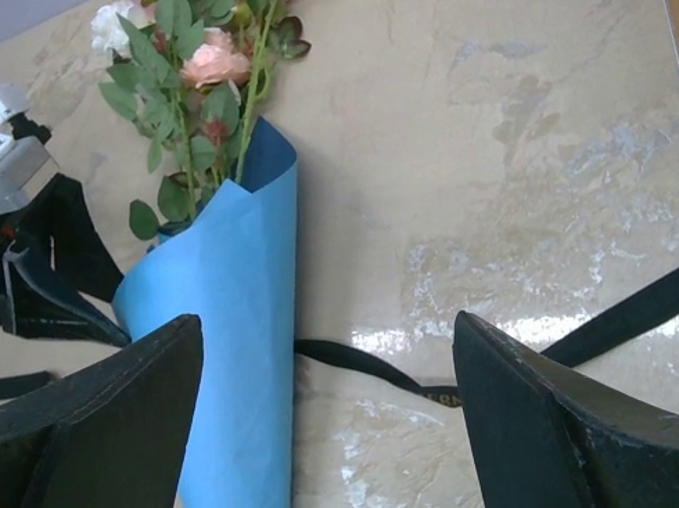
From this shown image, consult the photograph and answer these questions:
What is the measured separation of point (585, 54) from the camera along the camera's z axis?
409mm

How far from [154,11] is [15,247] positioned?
0.321 metres

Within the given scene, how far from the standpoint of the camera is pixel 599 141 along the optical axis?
389 millimetres

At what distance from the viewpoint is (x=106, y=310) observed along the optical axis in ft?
1.467

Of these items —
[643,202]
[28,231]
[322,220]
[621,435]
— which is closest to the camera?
[621,435]

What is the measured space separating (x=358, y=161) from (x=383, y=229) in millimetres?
68

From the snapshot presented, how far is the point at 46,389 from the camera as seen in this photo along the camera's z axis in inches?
3.58

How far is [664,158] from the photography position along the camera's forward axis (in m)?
0.368

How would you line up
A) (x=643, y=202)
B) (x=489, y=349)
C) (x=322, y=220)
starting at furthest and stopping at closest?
(x=322, y=220), (x=643, y=202), (x=489, y=349)

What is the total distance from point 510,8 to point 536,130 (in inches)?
4.45

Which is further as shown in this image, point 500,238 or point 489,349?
point 500,238

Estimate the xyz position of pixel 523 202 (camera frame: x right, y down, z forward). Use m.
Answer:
(0.135, -0.038, 0.402)

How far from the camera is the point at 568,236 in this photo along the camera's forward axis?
383 mm

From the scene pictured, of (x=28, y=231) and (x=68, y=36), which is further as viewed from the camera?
(x=68, y=36)

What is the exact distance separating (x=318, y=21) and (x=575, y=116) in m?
0.266

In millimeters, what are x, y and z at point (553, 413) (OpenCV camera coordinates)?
(32, 24, 82)

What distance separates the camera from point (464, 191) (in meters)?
0.424

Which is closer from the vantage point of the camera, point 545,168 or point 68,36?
point 545,168

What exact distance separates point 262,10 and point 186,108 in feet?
0.399

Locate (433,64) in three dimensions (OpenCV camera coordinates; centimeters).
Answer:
(7.9, -16.1, 46.4)

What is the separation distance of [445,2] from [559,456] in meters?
0.470

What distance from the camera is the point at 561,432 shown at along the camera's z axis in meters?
0.079

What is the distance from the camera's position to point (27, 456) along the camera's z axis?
0.208ft
